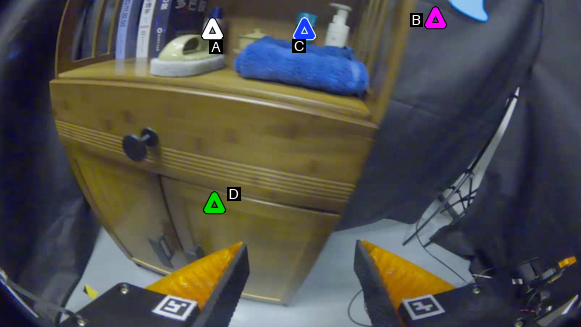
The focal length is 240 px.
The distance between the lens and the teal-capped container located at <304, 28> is 413 millimetres.
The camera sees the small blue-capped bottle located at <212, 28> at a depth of 418 millimetres.
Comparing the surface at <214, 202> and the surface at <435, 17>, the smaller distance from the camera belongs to the surface at <214, 202>.
